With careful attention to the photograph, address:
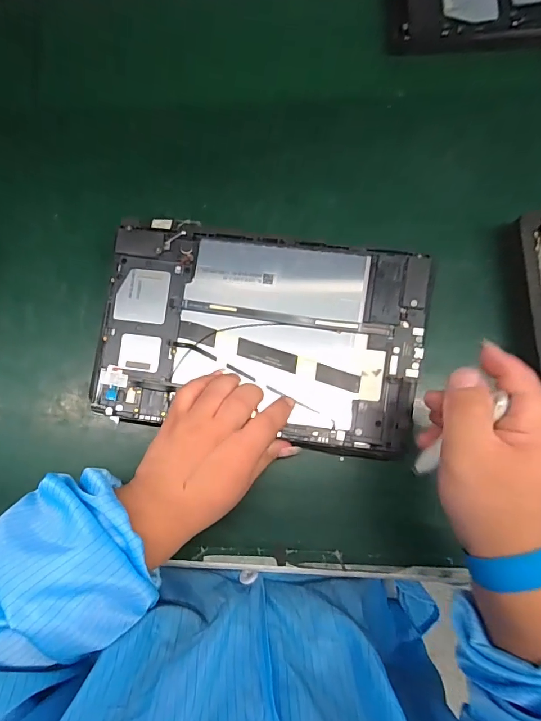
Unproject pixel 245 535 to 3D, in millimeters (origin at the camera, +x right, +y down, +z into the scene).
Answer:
(-22, 147, 327)

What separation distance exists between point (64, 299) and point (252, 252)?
16.5cm

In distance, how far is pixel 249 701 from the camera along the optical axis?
0.217m

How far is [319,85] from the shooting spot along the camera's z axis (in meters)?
0.416

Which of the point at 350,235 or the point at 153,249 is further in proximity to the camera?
the point at 350,235

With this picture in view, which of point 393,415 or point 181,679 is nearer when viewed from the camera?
point 181,679

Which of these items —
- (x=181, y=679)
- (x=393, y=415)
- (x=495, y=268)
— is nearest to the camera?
(x=181, y=679)

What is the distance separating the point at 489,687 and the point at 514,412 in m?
0.161

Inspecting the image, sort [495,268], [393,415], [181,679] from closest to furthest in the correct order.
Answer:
[181,679] < [393,415] < [495,268]

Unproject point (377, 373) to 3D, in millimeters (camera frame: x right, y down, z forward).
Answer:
(76, 16, 336)

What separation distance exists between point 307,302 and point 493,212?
0.168m

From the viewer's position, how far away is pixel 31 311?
1.153 ft

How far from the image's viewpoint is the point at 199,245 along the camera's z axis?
348 mm

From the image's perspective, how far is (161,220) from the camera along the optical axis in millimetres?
357

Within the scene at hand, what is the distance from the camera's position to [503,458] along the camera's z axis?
0.241m

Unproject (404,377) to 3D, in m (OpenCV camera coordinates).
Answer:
(0.095, 0.018, 0.337)

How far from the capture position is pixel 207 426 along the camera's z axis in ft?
0.916

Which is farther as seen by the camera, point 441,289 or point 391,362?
point 441,289

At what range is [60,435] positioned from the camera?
1.071ft

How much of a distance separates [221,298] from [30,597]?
0.245 m

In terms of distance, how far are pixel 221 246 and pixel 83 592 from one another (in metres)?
0.267

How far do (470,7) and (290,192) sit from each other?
198mm

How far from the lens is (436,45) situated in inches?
16.66
